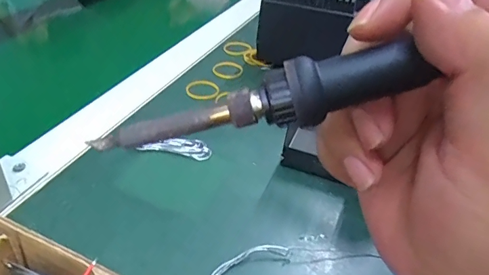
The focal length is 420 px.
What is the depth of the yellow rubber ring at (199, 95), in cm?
40.7
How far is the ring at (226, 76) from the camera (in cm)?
44.0
